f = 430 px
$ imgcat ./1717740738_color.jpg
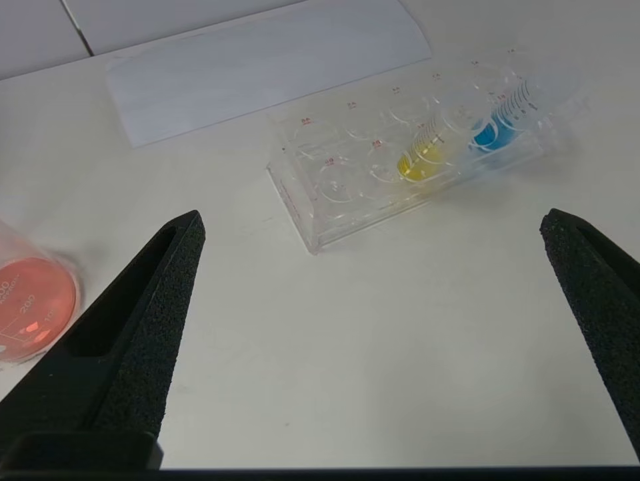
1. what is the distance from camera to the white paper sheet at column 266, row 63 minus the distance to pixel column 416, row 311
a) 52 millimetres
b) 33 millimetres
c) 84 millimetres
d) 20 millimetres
c
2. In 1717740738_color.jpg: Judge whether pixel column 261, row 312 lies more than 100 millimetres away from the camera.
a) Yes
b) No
a
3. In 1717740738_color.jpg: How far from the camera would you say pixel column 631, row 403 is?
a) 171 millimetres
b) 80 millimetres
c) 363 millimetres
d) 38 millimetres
b
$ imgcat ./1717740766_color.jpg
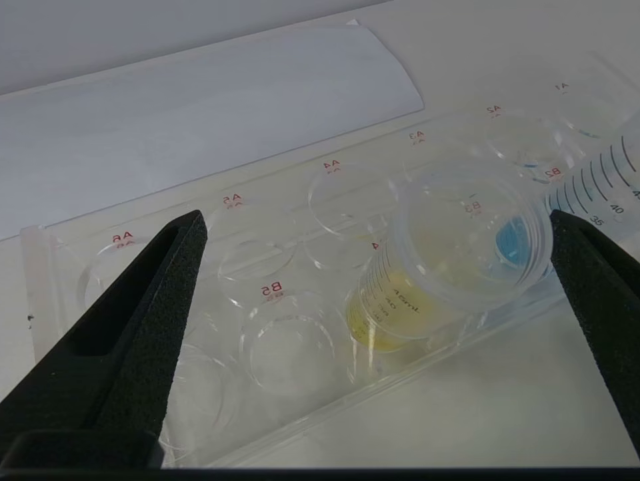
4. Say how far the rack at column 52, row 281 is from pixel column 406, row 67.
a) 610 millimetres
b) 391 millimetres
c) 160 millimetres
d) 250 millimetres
d
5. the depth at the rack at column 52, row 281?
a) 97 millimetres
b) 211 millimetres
b
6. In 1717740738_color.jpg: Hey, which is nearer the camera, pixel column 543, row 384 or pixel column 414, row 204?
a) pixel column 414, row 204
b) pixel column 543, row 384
b
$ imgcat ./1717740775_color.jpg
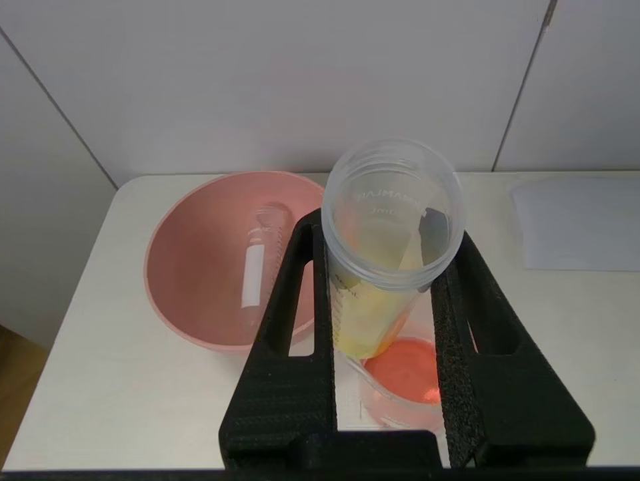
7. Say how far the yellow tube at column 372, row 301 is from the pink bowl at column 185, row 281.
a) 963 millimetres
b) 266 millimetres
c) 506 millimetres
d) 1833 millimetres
b
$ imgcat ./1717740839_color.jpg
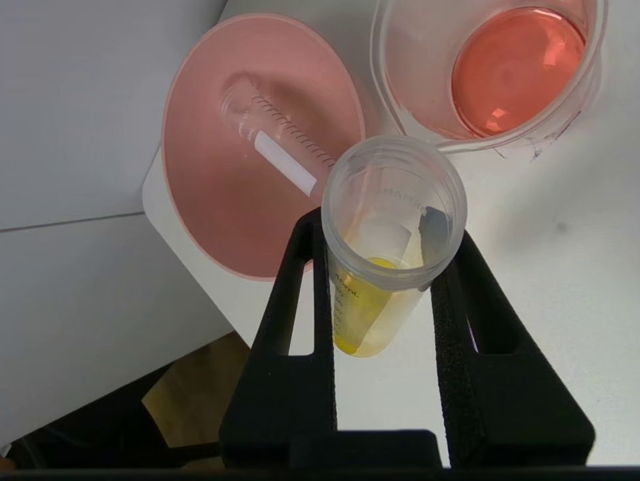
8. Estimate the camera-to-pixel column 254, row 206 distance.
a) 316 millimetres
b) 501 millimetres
a
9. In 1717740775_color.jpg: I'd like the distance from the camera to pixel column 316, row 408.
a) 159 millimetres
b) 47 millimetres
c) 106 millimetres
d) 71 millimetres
d
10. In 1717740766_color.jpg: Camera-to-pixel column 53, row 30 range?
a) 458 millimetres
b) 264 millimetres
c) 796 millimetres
b
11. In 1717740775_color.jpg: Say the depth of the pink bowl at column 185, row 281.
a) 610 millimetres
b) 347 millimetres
b
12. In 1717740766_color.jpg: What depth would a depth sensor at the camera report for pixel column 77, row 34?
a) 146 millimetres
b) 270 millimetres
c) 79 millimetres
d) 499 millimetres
b
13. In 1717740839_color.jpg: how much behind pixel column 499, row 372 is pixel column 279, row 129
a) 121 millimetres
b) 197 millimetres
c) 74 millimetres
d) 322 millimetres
b
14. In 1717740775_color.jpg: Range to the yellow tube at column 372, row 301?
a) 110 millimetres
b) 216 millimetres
a
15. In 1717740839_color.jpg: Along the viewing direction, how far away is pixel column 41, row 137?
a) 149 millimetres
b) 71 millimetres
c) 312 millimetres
c
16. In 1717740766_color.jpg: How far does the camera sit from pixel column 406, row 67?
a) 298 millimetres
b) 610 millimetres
a
